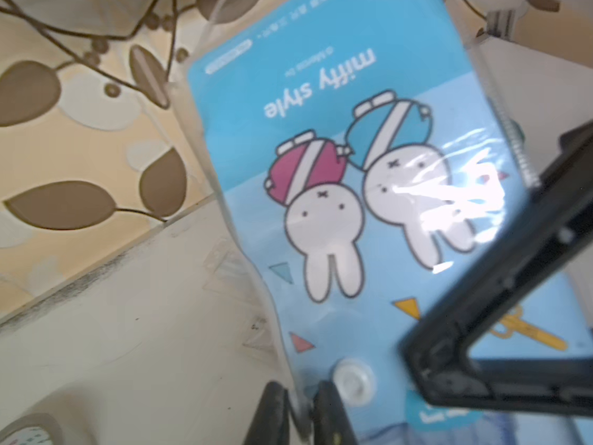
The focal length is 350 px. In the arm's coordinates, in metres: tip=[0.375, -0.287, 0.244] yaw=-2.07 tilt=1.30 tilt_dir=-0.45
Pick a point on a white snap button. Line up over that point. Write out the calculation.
White snap button: at (353, 380)
Spot straight below the gripper: (308, 414)
Gap right in the picture ~ 0.015 m
Gap up in the picture ~ 0.005 m
Picture right, in the arm's axes = (cos(yaw), sin(yaw)) = (cos(-2.07), sin(-2.07)) = (-0.479, -0.878)
Picture up, in the arm's axes = (-sin(yaw), cos(yaw)) = (0.878, -0.479)
Move = gap right * picture right + gap up * picture up = 0.015 * (-0.479, -0.878) + 0.005 * (0.878, -0.479) = (-0.003, -0.016) m
Target = tip + move = (0.375, -0.287) + (-0.003, -0.016) = (0.372, -0.303) m
Distance to move = sqrt((-0.003)**2 + (-0.016)**2) = 0.016 m
Lined up to begin with (within 0.02 m)? 0.016 < 0.02, so yes
